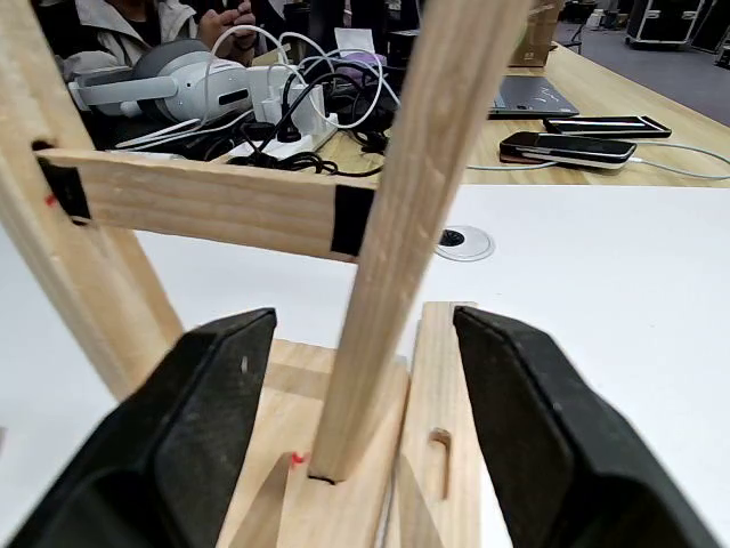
Checking: how far is the spot at pixel (629, 97) from my camera right now? A rough figure will do. 73 centimeters
Work out how far the spot at pixel (431, 469) is from the spot at pixel (443, 356). A rough figure will do. 7 centimeters
I'd like the distance from the camera to the spot at pixel (497, 63). A rough figure will do. 7 centimeters
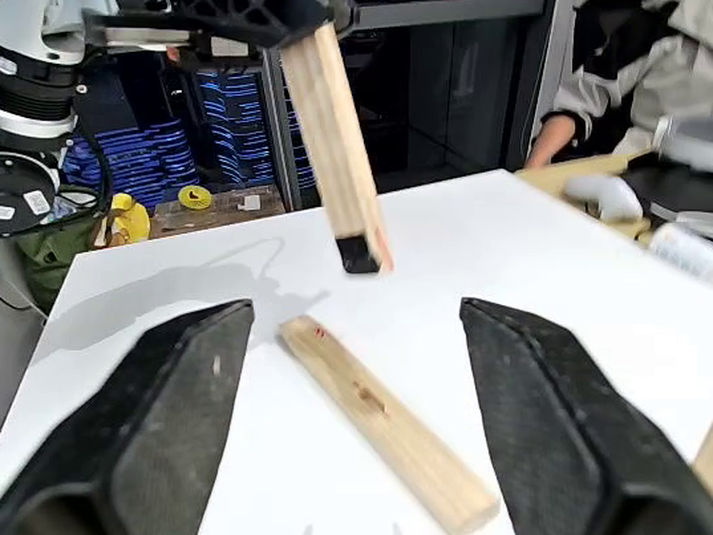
Checking: how far is the spot at pixel (179, 323) from my camera right now? A rough figure will do. 8 centimeters
Work out how far the spot at pixel (179, 323) is from the spot at pixel (5, 9). A rough figure will do. 25 centimeters
I'd like the distance from the camera to the spot at pixel (432, 453). A rough figure will do. 28 centimeters
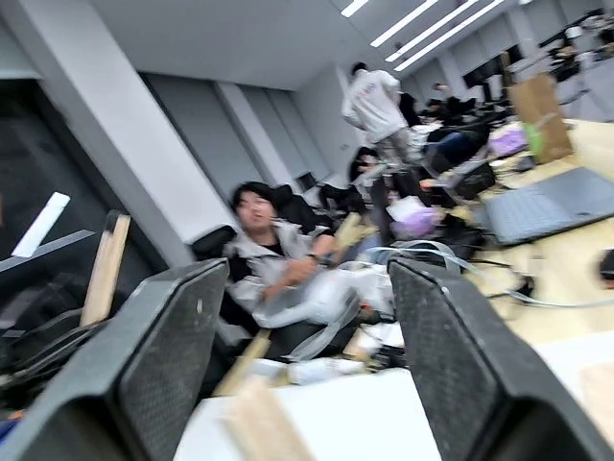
Checking: how far is the spot at pixel (535, 356) from my camera right now? A rough figure will do. 5 centimeters
Work out how far the spot at pixel (510, 162) is from the spot at pixel (358, 369). A rough figure will do. 116 centimeters
I'd like the distance from the camera to the spot at pixel (358, 369). A rough figure will do. 53 centimeters
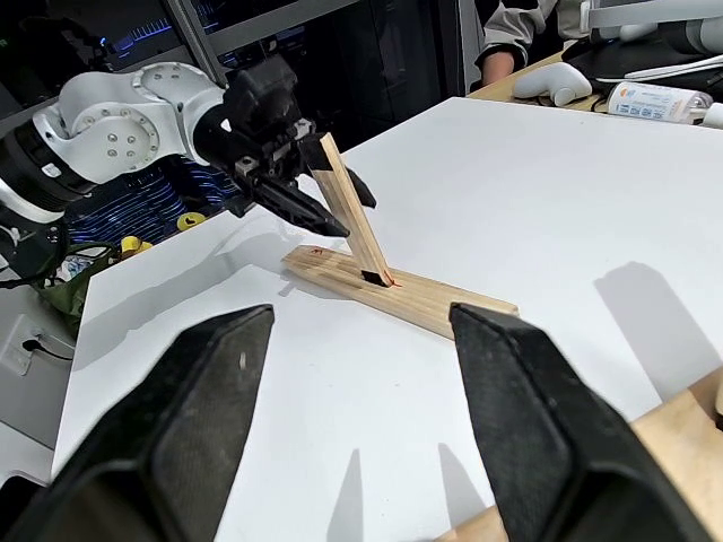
Checking: how far is the spot at pixel (603, 192) from my camera right now? A rough figure will do. 33 centimeters
Work out how far the spot at pixel (479, 211) is from the spot at pixel (603, 192). A rough figure will do. 11 centimeters
I'd like the distance from the camera to the spot at pixel (695, 177). A rough figure will do. 31 centimeters
